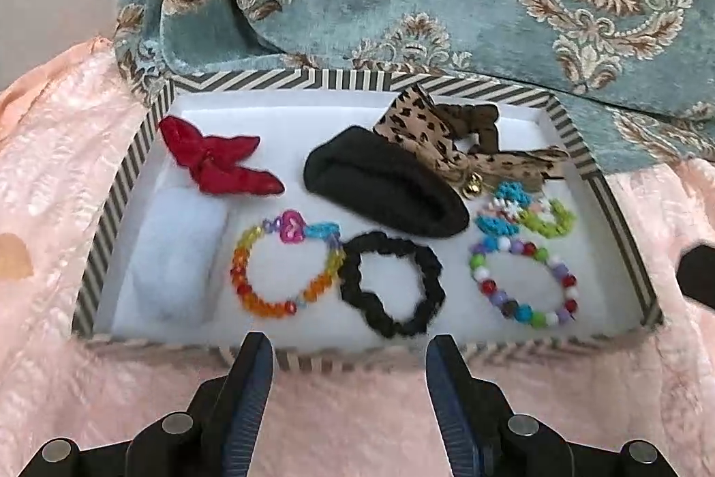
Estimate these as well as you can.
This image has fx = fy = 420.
Which side edge of the image is the red bow not close to, right or left?
right

Trimming one side off the image so that the red bow stays in, which side goes, the right or left?
right

If the picture loses rows of pixels from its top, does the black scrunchie outlast the red bow?
yes

